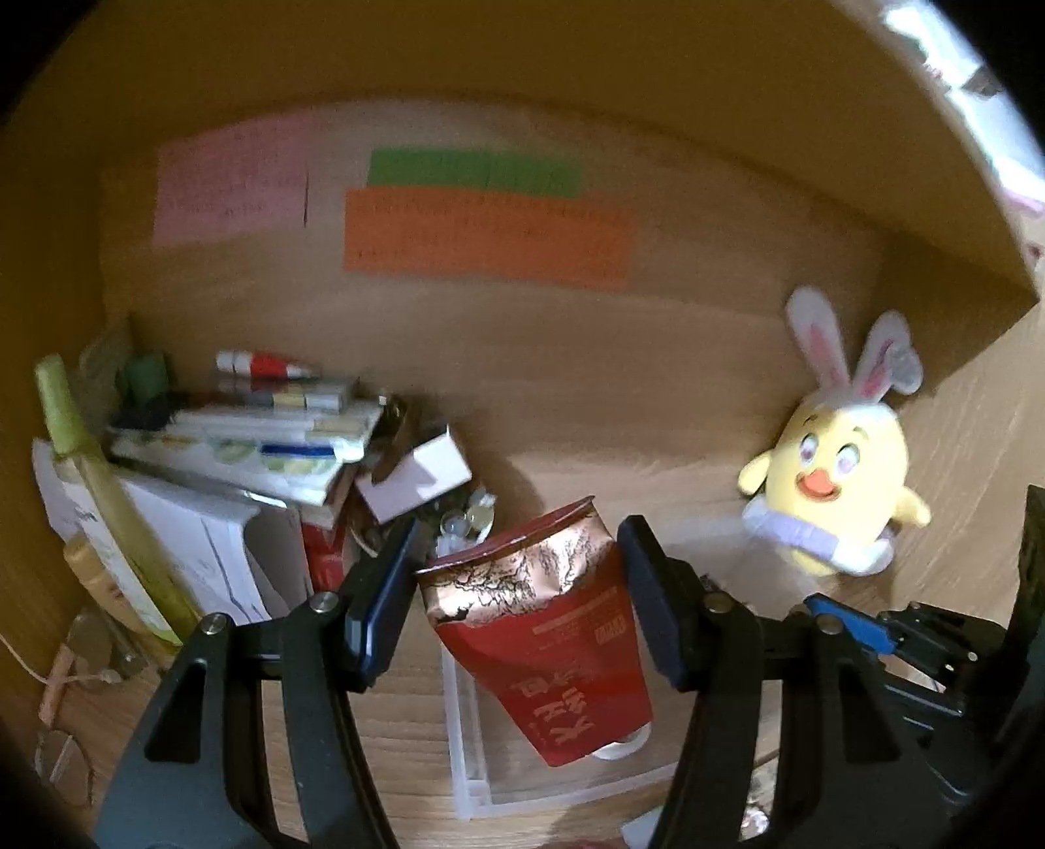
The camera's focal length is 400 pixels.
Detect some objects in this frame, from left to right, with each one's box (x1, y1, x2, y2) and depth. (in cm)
1. book: [109, 432, 346, 507]; 17.7 cm
2. white paper stack: [118, 470, 312, 624]; 15.1 cm
3. book: [159, 400, 383, 462]; 21.3 cm
4. red white marker: [216, 351, 317, 379]; 25.2 cm
5. book: [217, 375, 355, 413]; 24.7 cm
6. blue pen: [259, 443, 336, 458]; 19.1 cm
7. book: [299, 464, 359, 531]; 21.8 cm
8. orange sticky note: [344, 187, 635, 290]; 24.9 cm
9. white small box: [356, 428, 472, 524]; 25.4 cm
10. green sticky note: [367, 148, 582, 198]; 23.0 cm
11. yellow chick plush toy: [738, 287, 931, 575]; 27.4 cm

